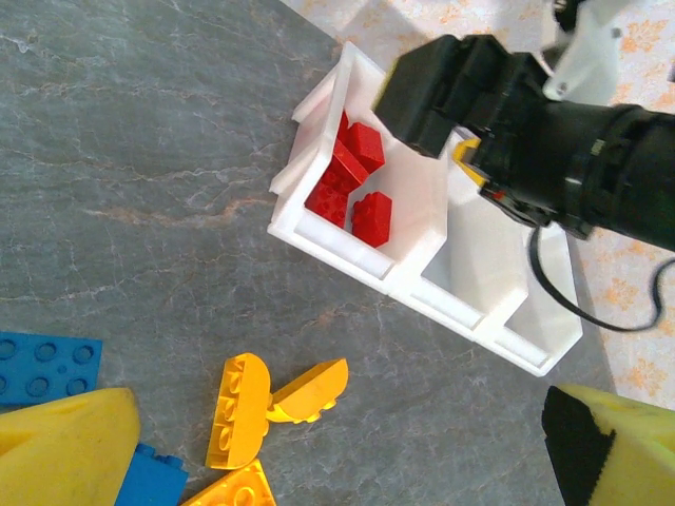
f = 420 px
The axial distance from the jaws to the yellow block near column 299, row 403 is 0.123 m.
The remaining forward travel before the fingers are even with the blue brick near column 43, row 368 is 0.081 m.
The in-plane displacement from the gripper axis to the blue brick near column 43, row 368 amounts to 0.140 m left and 0.062 m down.
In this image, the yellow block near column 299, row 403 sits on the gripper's left.
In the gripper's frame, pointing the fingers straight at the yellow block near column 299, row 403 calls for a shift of 0.024 m left and 0.125 m down.
